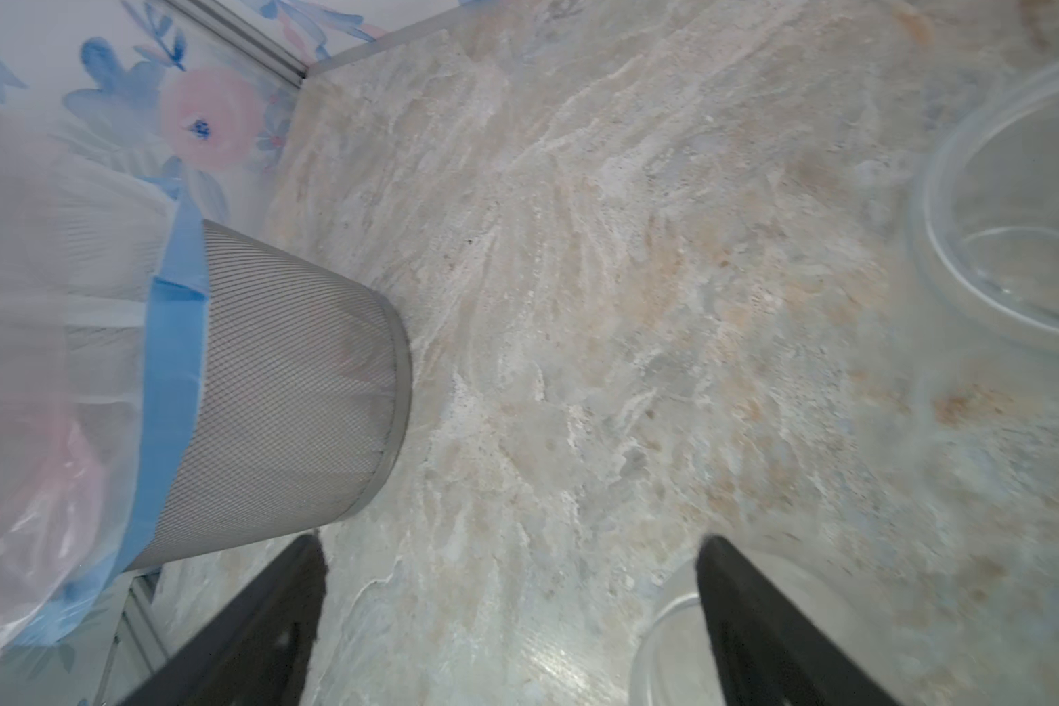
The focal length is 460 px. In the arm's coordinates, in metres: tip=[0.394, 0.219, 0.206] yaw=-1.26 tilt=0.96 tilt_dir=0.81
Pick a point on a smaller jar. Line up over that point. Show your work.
Smaller jar: pixel (669, 640)
Where the gripper would land: (720, 510)
Offset right in the picture ≈ -0.034 m
Offset up in the picture ≈ -0.061 m
Picture right, in the arm's axes = (cos(yaw), sin(yaw)) = (cos(-1.26), sin(-1.26)) = (0.306, -0.952)
Picture up, in the arm's axes = (-sin(yaw), cos(yaw)) = (0.952, 0.306)
Move = offset right × picture right + offset up × picture up = -0.034 × (0.306, -0.952) + (-0.061) × (0.952, 0.306) = (-0.068, 0.014) m
Target = tip + move = (0.394, 0.219) + (-0.068, 0.014) = (0.326, 0.233) m
Length of the move = √((-0.068)² + 0.014²) = 0.069 m
Already lined up (within 0.02 m)? 0.069 ≥ 0.02, so no
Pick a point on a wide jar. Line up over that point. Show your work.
Wide jar: pixel (1055, 210)
Where the gripper would land: (720, 510)
Offset right in the picture ≈ 0.152 m
Offset up in the picture ≈ 0.116 m
Picture right, in the arm's axes = (cos(yaw), sin(yaw)) = (cos(-1.26), sin(-1.26)) = (0.306, -0.952)
Picture up, in the arm's axes = (-sin(yaw), cos(yaw)) = (0.952, 0.306)
Move = offset right × picture right + offset up × picture up = 0.152 × (0.306, -0.952) + 0.116 × (0.952, 0.306) = (0.157, -0.109) m
Target = tip + move = (0.394, 0.219) + (0.157, -0.109) = (0.551, 0.110) m
Length of the move = √(0.157² + (-0.109)²) = 0.191 m
Already lined up (within 0.02 m)? 0.191 ≥ 0.02, so no
